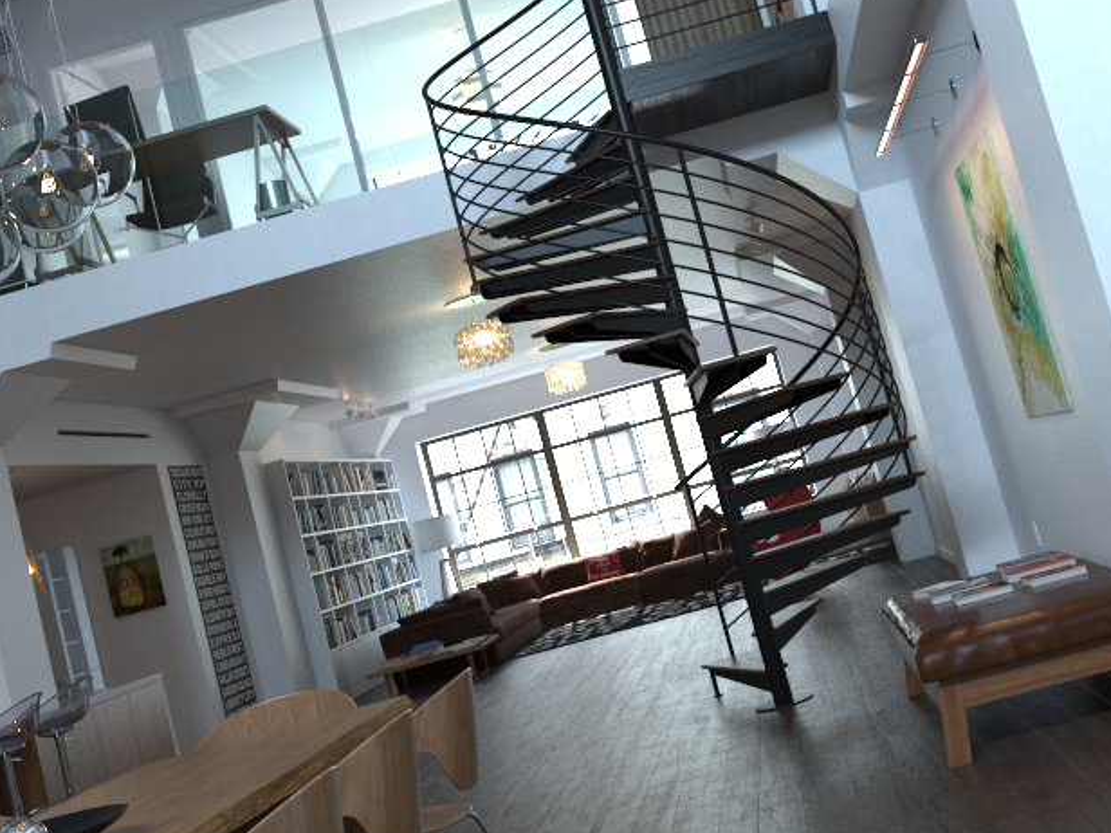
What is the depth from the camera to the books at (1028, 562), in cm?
687.7
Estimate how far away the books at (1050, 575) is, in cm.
623.2
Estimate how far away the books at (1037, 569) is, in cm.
656.2
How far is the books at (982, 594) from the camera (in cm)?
627.4
